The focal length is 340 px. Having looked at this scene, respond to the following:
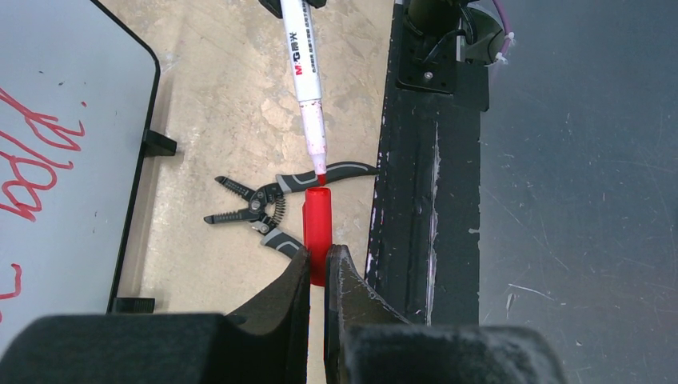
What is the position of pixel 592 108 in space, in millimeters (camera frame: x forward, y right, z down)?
(418, 305, -107)

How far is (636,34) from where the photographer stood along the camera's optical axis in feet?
1.54

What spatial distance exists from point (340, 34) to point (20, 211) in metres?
0.35

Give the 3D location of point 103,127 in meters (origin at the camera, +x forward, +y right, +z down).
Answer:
(0.282, -0.200, -0.056)

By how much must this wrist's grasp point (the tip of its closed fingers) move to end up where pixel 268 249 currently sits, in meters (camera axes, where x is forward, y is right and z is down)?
(0.177, -0.064, 0.027)

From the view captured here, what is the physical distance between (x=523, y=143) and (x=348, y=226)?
224mm

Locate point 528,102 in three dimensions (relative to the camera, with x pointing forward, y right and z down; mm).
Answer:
(409, 220, -111)

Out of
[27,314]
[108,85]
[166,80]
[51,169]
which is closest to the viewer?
[27,314]

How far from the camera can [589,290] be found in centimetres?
34.2

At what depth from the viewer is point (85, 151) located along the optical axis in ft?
0.87

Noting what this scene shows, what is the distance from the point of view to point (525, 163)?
38.1 centimetres

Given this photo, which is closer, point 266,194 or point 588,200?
point 266,194

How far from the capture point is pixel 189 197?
33.2 cm

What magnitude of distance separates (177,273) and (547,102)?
17.67 inches

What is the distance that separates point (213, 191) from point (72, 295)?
5.38 inches

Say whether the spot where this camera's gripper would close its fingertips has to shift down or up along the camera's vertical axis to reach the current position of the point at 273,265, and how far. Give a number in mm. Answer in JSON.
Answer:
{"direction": "down", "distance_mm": 41}

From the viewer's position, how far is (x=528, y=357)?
0.107 feet

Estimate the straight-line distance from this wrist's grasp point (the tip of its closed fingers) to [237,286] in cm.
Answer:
19.4

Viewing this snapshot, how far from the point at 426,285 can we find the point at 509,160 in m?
0.17

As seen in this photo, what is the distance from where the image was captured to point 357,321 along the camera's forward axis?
78mm

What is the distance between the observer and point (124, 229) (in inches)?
11.51

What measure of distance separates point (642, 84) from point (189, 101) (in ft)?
1.84

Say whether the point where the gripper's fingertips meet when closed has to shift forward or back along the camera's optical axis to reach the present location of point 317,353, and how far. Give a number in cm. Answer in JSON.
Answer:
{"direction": "forward", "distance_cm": 15.3}

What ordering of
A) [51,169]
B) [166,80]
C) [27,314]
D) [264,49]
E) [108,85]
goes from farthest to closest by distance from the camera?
[264,49] → [166,80] → [108,85] → [51,169] → [27,314]

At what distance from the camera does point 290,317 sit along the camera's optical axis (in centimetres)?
8.0

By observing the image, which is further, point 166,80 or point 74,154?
point 166,80

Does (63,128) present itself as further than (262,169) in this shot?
No
